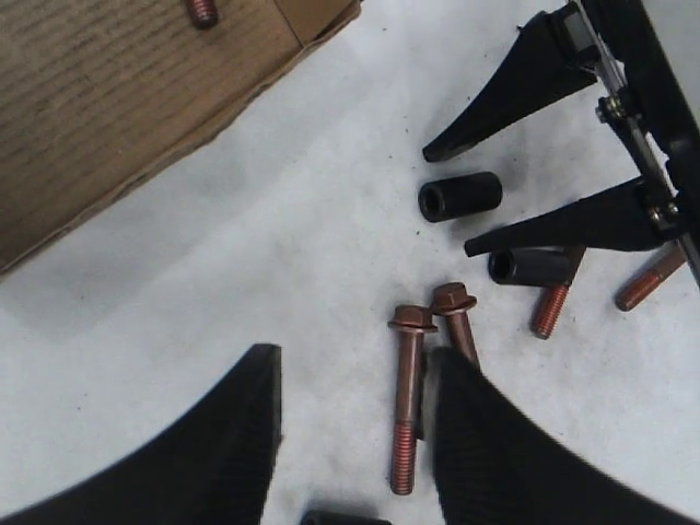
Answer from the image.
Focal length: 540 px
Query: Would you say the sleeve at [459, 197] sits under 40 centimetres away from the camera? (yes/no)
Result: Yes
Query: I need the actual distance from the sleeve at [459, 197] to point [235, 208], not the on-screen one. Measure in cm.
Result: About 9.2 centimetres
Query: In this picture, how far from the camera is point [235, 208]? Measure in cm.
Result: About 19.4 centimetres
